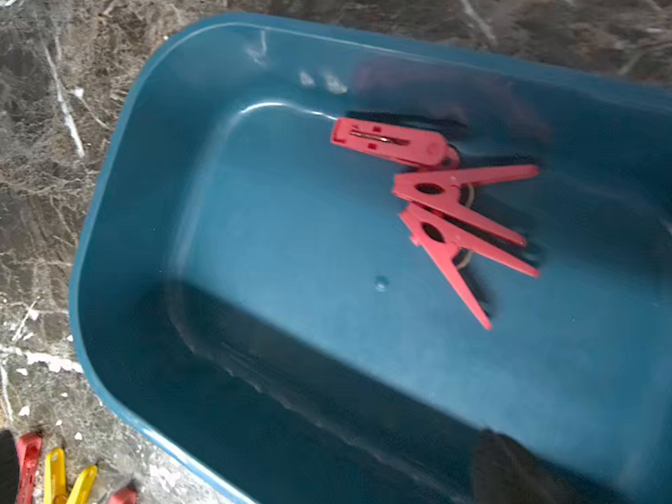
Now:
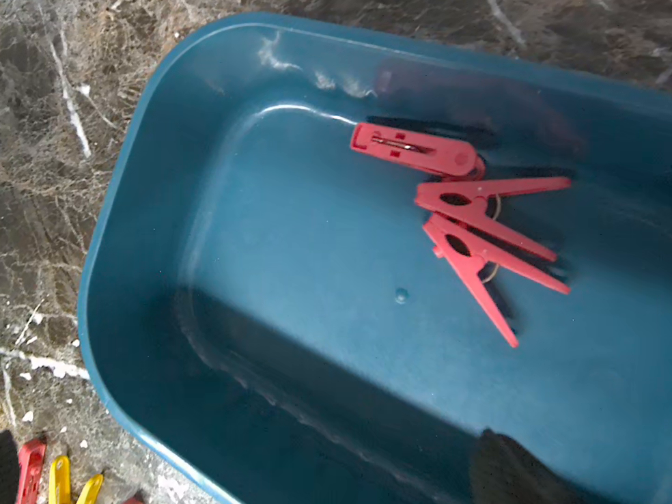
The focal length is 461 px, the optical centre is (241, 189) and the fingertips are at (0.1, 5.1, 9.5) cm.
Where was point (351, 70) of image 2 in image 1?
[331, 67]
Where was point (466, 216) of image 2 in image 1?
[441, 205]
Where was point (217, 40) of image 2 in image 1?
[201, 40]
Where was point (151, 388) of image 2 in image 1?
[142, 380]
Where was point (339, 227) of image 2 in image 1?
[321, 218]
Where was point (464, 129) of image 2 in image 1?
[438, 121]
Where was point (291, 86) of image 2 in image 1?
[274, 84]
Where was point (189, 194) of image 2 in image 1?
[177, 191]
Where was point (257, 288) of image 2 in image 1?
[244, 280]
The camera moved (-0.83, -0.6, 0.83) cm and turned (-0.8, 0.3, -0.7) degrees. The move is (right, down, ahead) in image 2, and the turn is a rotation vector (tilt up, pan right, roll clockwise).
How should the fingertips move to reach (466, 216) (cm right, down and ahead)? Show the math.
Match in image 1: (441, 205)
Lens distortion: small
Without the rotation = (441, 205) rotated by (0.8, -0.3, 0.7) degrees = (438, 201)
Parallax in x = 438 - 466 = -28 px
Pixels from centre = 438 - 241 = 197 px
Depth = (focal length * move right - pixels from centre * move ahead) / parallax = (461 * (-0.83) - 197 * 0.83) / (-28) = (-382.63 - 163.51) / (-28) = -546.14 / (-28) = 19.5 cm
Right of the camera = (x - centre x) * depth / focal length = (466 - 241) * 19.5 / 461 = 9.5 cm
Down from the camera = (y - centre y) * depth / focal length = (216 - 189) * 19.5 / 461 = 1.1 cm
From the fingertips = (right, down, depth) - fingertips = (9.5, 1.1, 19.5) - (0.1, 5.1, 9.5) = (9.4, -4.0, 10.0) cm
Would the fingertips close on that exact spot? no
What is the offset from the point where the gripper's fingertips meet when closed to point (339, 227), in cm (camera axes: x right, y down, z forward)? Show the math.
Match in image 1: (321, 218)
Lens distortion: small
Without the rotation = (321, 218) rotated by (0.8, -0.3, 0.7) degrees = (318, 212)
Parallax in x = 318 - 339 = -21 px
Pixels from centre = 318 - 241 = 77 px
Depth = (focal length * move right - pixels from centre * move ahead) / parallax = (461 * (-0.83) - 77 * 0.83) / (-21) = (-382.63 - 63.91) / (-21) = -446.54 / (-21) = 21.3 cm
Right of the camera ≈ 4.5 cm
Down from the camera ≈ 1.6 cm
From the fingertips = (right, down, depth) - fingertips = (4.5, 1.6, 21.3) - (0.1, 5.1, 9.5) = (4.4, -3.5, 11.8) cm
Would the fingertips close on that exact spot? no
